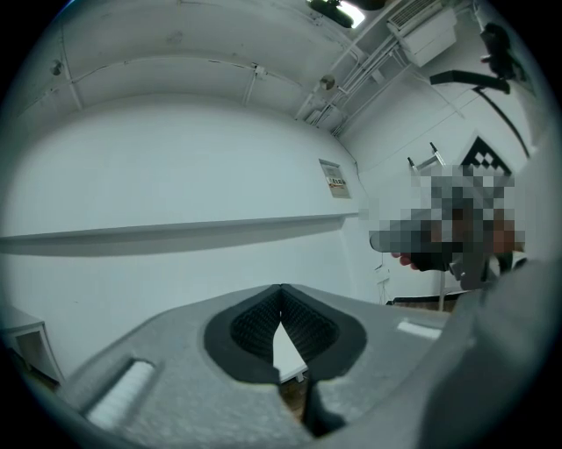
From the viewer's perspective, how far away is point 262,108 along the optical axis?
1388mm

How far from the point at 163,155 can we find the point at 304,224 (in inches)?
52.93

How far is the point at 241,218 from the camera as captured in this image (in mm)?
884

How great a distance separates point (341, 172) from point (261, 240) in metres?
1.43

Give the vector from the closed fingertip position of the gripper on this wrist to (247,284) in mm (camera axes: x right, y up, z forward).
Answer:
(-255, -397, 802)

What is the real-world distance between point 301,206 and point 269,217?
33.0cm

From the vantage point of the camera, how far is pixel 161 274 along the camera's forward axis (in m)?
0.68

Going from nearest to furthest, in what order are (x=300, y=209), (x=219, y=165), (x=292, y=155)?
(x=219, y=165) → (x=300, y=209) → (x=292, y=155)

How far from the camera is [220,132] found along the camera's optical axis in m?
1.01

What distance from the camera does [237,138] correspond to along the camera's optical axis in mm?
1068

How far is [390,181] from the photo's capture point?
147.1cm

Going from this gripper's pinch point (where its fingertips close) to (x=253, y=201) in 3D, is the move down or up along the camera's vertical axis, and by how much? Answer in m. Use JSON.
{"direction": "up", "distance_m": 0.220}

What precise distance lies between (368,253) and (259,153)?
1673 millimetres

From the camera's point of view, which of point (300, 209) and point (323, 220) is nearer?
point (300, 209)

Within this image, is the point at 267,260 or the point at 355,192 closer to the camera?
the point at 267,260

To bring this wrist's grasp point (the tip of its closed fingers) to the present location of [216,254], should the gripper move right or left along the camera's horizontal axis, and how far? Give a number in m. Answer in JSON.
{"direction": "left", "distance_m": 0.469}

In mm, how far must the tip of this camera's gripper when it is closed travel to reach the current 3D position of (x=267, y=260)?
959

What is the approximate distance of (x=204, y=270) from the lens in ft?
2.68

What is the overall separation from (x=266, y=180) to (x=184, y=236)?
76.4 cm

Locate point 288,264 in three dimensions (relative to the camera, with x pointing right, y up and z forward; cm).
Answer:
(6.6, -34.7, 109.6)

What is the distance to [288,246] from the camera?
1144 mm

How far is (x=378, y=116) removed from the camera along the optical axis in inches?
56.09

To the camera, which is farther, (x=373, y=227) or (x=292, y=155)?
(x=373, y=227)

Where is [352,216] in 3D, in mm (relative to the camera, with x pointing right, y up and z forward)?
(888, 94, 1518)

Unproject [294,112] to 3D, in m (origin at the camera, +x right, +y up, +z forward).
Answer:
(0.203, 1.619, 1.587)

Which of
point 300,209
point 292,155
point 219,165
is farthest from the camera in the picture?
point 292,155

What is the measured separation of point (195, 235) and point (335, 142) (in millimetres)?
2316
